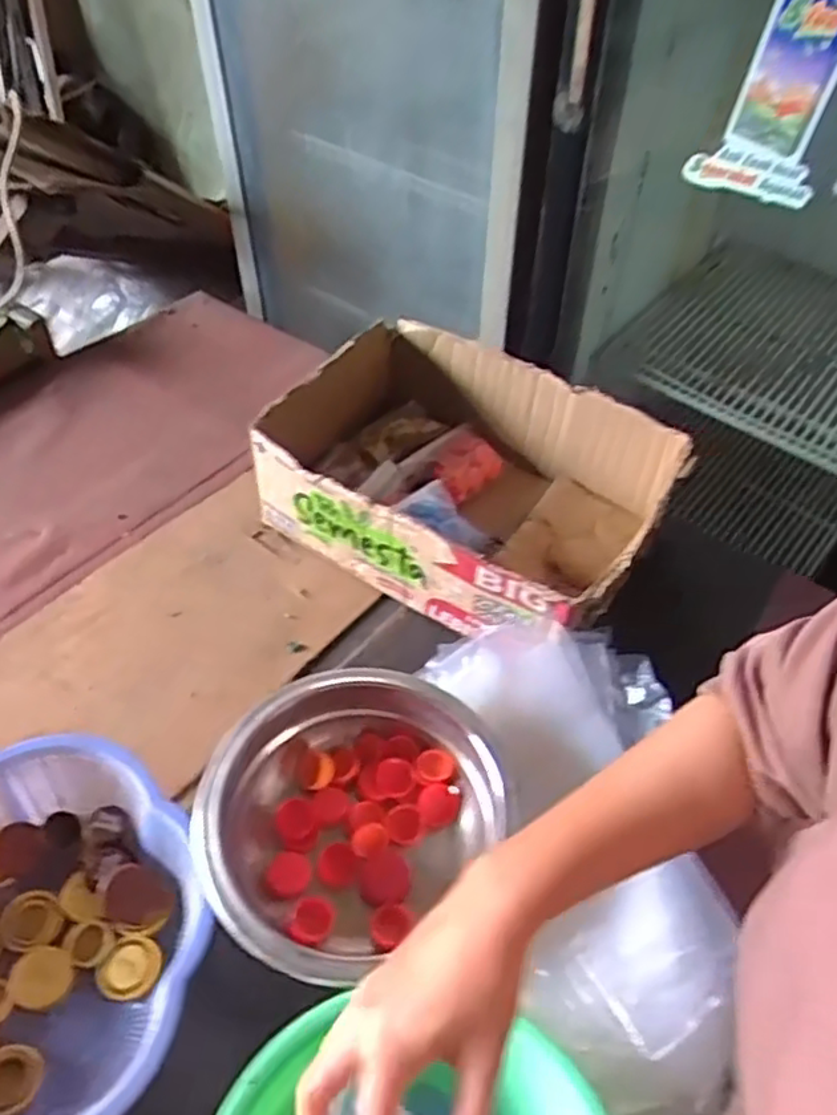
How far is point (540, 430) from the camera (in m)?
0.743
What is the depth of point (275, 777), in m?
0.553
